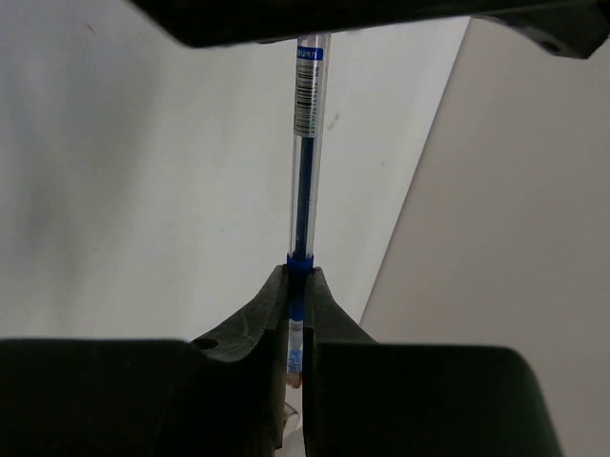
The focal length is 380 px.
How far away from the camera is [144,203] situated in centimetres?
28.6

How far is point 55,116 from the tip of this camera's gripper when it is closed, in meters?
0.183

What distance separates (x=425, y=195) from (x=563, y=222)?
22.5 cm

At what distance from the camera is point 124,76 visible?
0.241m

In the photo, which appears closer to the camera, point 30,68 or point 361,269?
point 30,68

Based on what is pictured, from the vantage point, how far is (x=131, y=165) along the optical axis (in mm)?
267

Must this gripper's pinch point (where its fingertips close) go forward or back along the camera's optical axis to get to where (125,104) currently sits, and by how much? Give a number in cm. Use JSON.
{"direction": "forward", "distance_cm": 9.9}

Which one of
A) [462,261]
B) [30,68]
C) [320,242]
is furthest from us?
[462,261]

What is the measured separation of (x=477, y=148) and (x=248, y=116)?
0.469 m

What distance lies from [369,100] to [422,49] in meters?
0.152

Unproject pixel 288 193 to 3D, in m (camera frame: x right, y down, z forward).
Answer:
(-0.028, -0.036, 0.424)

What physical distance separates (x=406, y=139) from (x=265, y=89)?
350 millimetres

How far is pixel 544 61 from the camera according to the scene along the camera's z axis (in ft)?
1.943

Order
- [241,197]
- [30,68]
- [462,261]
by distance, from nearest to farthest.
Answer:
[30,68]
[241,197]
[462,261]

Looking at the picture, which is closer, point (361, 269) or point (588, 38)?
point (588, 38)

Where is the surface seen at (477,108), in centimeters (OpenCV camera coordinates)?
(28.8, -20.7, 65.1)

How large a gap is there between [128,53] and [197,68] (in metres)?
0.053

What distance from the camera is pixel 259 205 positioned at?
39.2 centimetres

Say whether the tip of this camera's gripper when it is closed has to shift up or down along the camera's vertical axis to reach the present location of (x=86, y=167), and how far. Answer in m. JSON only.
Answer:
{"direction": "up", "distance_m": 0.058}

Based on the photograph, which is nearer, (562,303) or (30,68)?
(30,68)

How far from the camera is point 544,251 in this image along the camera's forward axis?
1.929ft

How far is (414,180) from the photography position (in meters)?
0.717

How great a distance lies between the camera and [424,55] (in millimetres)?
567

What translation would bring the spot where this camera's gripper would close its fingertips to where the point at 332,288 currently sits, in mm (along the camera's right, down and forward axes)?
(36, 81, 457)

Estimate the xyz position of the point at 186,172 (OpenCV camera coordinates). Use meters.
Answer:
(-0.104, -0.044, 0.306)

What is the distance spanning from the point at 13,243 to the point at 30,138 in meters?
0.066

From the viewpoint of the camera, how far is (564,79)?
1.892ft
